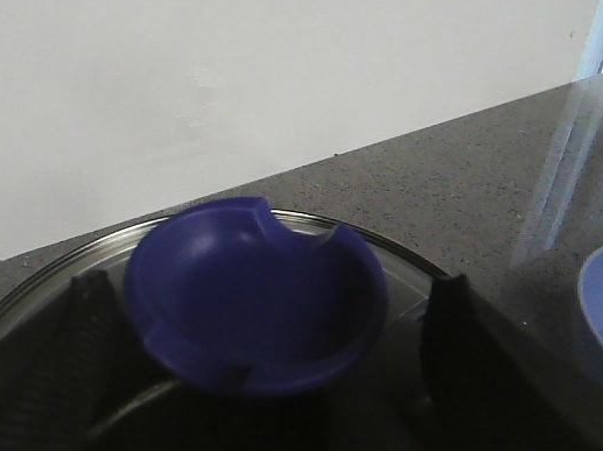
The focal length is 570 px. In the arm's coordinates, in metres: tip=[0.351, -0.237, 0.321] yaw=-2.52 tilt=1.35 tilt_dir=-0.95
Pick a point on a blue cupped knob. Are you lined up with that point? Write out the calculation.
Blue cupped knob: at (257, 295)
Where the gripper would land, going straight down: (269, 357)
Offset right in the picture ≈ -0.003 m
Offset up in the picture ≈ 0.018 m
Picture right, in the arm's axes = (cos(yaw), sin(yaw)) = (cos(-2.52), sin(-2.52)) = (-0.813, -0.582)
Picture up, in the arm's axes = (-sin(yaw), cos(yaw)) = (0.582, -0.813)
Move = offset right × picture right + offset up × picture up = -0.003 × (-0.813, -0.582) + 0.018 × (0.582, -0.813) = (0.013, -0.013) m
Target = tip + move = (0.351, -0.237) + (0.013, -0.013) = (0.364, -0.250) m
Length of the move = √(0.013² + (-0.013)²) = 0.018 m
Lined up (within 0.02 m)? 0.018 < 0.02, so yes
